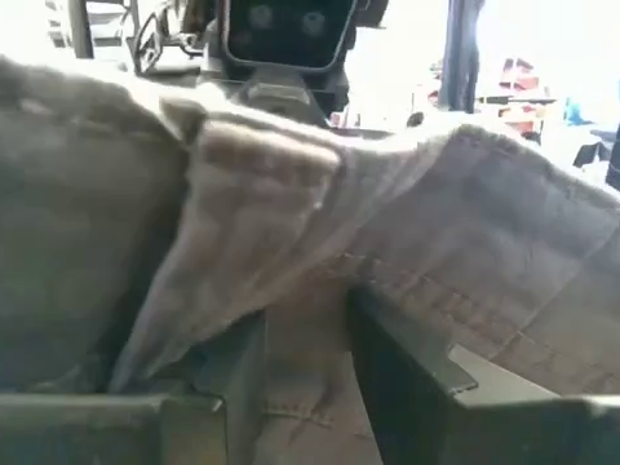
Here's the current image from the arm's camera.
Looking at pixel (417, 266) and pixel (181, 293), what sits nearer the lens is pixel (181, 293).
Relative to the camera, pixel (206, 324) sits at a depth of 3.0 inches.
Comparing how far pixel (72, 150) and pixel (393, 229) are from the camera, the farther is pixel (393, 229).
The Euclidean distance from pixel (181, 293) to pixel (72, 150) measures 1.1 inches.
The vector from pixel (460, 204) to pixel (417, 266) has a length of 0.7 inches.
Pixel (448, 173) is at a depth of 3.6 inches.
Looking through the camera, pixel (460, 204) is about 3.8 inches away.
